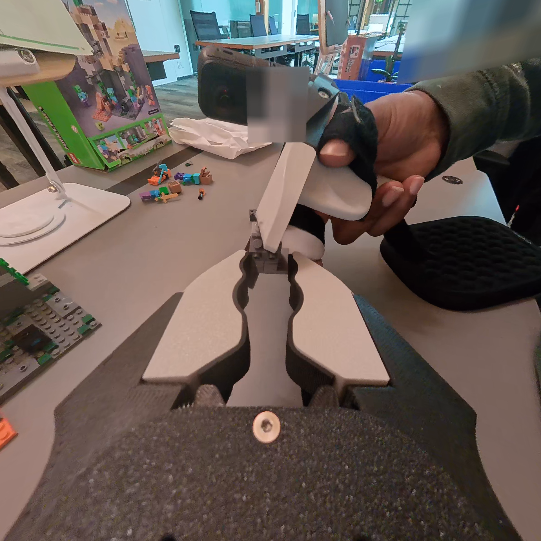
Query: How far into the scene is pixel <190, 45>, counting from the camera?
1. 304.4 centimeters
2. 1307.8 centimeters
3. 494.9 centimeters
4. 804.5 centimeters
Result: 3.
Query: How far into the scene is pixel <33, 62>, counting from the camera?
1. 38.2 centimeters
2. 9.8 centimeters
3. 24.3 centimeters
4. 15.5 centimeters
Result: 3.
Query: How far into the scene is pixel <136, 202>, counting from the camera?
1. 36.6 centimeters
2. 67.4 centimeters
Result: 1.
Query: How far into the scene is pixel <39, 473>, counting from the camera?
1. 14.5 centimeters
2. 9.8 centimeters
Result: 1.
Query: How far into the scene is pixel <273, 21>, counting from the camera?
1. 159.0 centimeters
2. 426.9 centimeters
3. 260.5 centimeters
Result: 2.
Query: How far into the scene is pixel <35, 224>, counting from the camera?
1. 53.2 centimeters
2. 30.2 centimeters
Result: 2.
